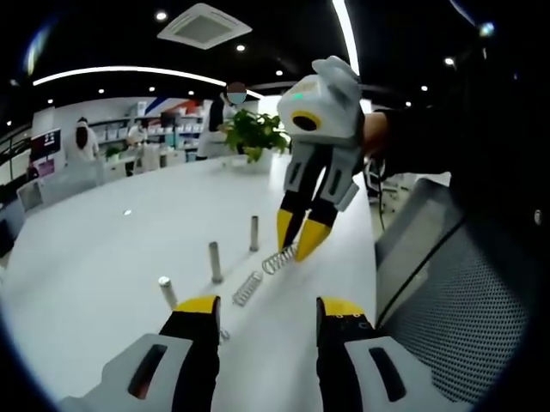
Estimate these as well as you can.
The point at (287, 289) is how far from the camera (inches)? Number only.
8.5

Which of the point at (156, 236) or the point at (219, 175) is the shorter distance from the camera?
point at (156, 236)

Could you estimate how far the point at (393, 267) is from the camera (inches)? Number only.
9.2

